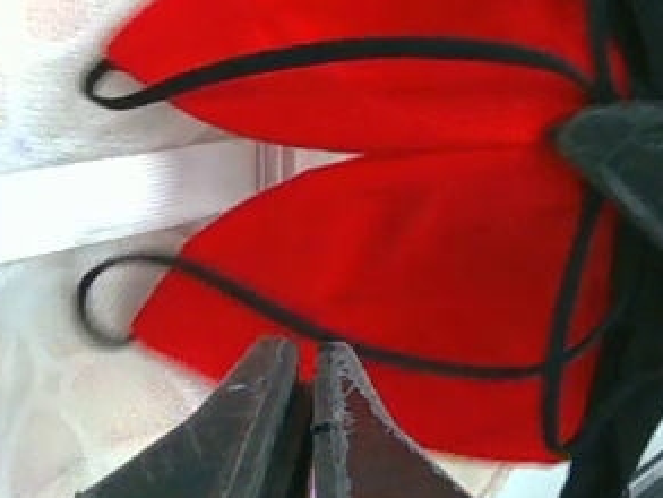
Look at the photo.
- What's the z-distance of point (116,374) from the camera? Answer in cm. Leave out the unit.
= 29.1
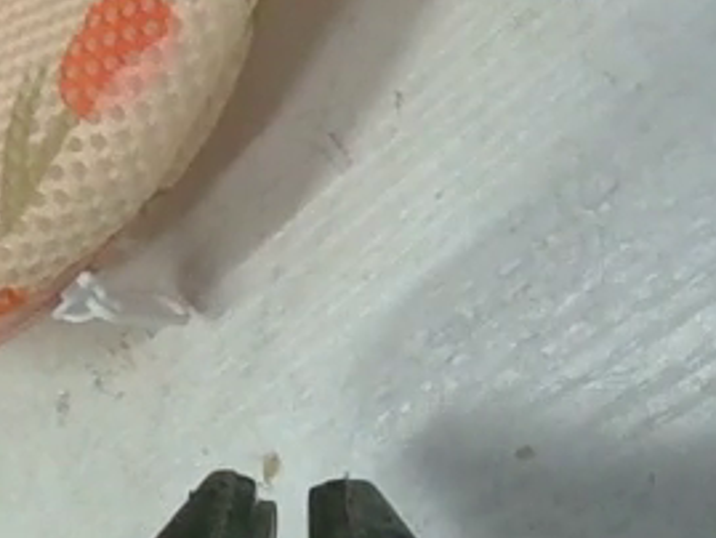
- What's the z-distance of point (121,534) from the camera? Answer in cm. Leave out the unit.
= 19.7
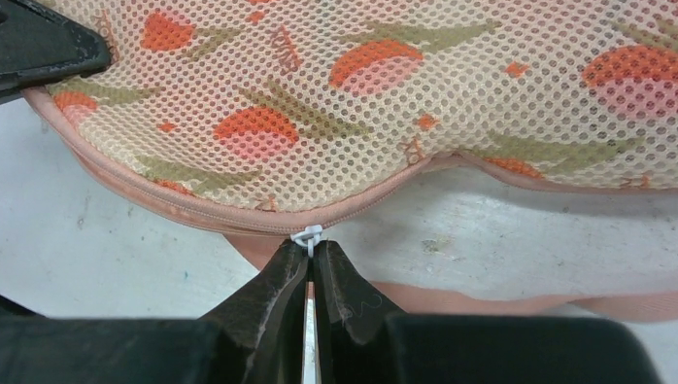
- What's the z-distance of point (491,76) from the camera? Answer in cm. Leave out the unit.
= 13.4
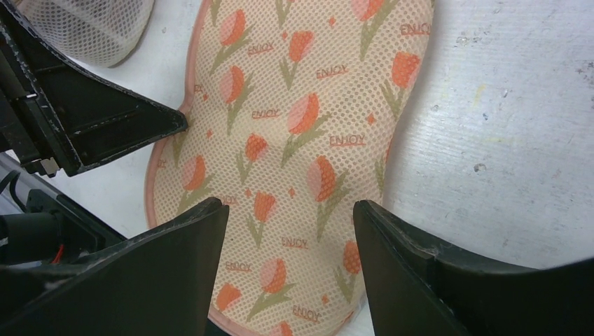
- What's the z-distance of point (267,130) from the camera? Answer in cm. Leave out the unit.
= 21.4
